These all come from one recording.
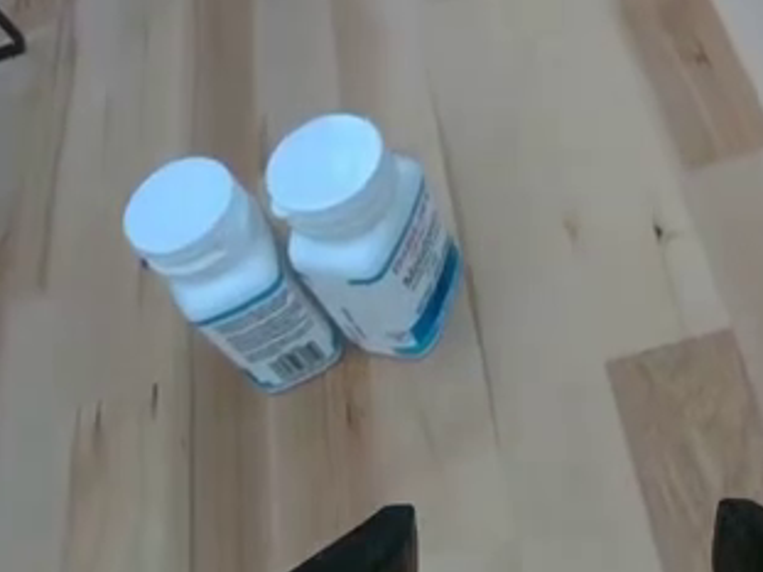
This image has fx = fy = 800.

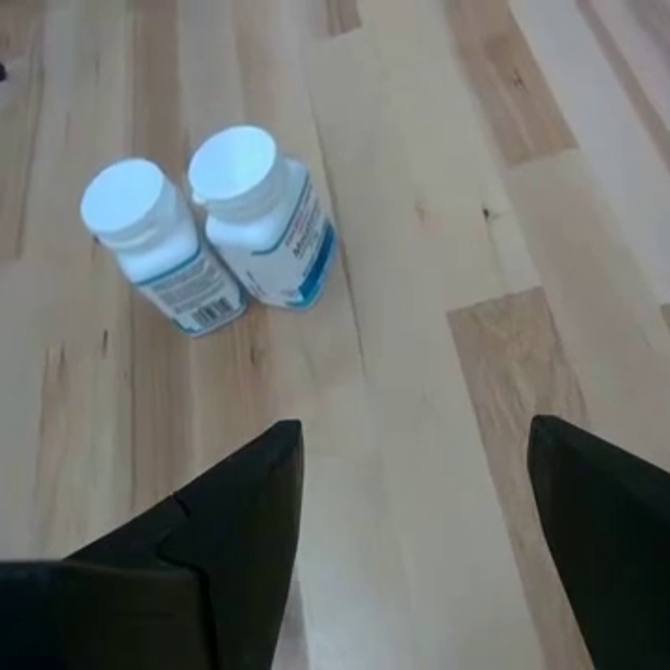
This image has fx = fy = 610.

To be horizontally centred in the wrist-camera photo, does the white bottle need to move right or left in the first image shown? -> right
